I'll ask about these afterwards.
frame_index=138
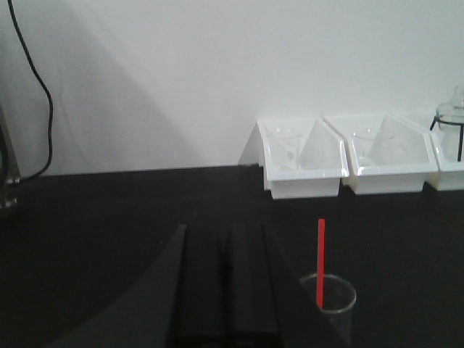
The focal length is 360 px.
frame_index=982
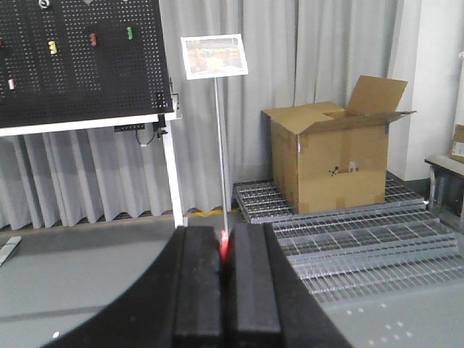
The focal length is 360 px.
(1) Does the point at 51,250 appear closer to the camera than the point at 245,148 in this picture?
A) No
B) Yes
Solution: B
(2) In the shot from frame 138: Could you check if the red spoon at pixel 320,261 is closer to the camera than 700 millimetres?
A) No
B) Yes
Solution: B
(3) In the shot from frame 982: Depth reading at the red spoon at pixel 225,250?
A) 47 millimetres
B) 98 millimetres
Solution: B
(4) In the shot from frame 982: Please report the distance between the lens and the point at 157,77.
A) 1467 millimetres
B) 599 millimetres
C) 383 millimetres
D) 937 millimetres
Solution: A
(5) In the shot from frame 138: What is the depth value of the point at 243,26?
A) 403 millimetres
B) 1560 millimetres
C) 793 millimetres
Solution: C
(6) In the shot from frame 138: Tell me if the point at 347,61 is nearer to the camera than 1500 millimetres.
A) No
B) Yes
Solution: B
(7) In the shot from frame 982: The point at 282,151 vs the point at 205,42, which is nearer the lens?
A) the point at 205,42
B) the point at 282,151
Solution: A
